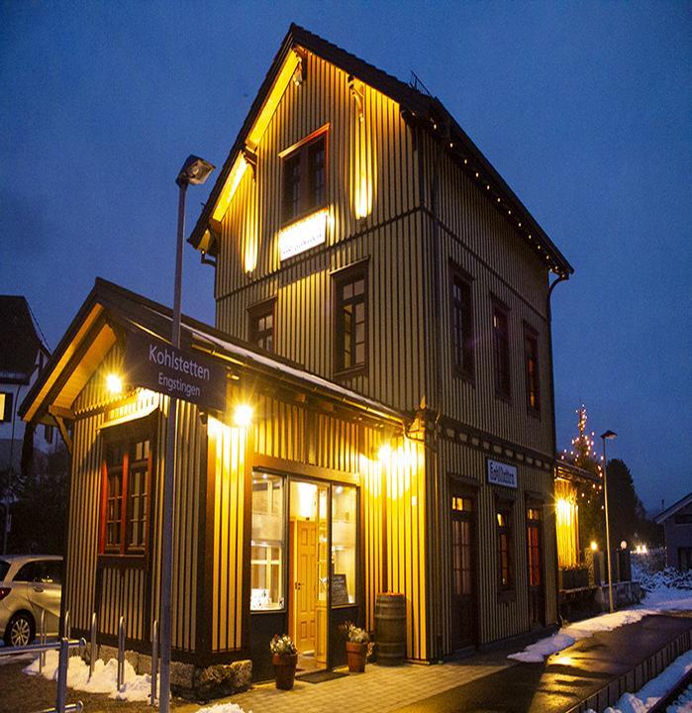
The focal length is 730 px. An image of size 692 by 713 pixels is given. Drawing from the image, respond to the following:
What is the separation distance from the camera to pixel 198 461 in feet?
30.6

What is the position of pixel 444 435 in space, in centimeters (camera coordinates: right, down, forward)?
(173, 139, 1279)

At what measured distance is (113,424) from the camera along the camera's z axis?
1128 cm

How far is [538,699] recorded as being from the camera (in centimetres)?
902

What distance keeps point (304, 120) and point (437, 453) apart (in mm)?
7919

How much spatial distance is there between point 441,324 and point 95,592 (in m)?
7.19

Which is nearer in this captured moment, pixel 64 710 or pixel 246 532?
pixel 64 710

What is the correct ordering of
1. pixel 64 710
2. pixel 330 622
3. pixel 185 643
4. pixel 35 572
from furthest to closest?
pixel 35 572
pixel 330 622
pixel 185 643
pixel 64 710

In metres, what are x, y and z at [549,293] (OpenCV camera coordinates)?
(5.49, -1.69, 19.55)

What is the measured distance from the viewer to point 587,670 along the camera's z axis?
11.0 metres

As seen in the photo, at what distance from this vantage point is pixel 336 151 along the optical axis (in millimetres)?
14836

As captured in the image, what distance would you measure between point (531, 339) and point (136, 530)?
36.8ft

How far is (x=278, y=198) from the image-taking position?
52.4 ft

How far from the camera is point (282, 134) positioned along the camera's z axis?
53.4 feet

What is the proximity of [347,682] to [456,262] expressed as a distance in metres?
7.84

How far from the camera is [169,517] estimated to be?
6.67 metres

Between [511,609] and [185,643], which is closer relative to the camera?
[185,643]

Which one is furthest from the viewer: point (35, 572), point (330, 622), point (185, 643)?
point (35, 572)

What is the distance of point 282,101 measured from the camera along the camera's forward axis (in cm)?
1647

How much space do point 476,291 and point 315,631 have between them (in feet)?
24.3

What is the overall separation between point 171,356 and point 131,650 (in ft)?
17.9

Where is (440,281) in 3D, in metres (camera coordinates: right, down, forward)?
(1.72, -1.36, 13.24)
